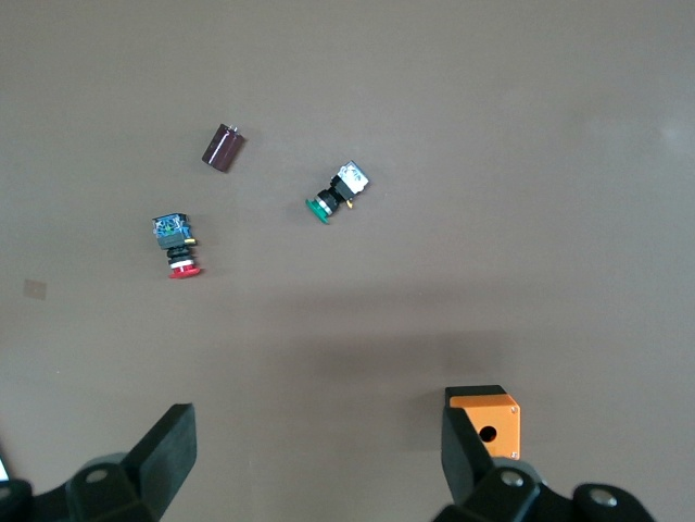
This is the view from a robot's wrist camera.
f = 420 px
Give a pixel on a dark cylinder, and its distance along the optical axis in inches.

<224, 148>, 20.1 inches

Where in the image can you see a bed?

bed not found

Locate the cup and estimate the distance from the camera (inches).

not in this picture

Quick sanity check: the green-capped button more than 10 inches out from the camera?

yes

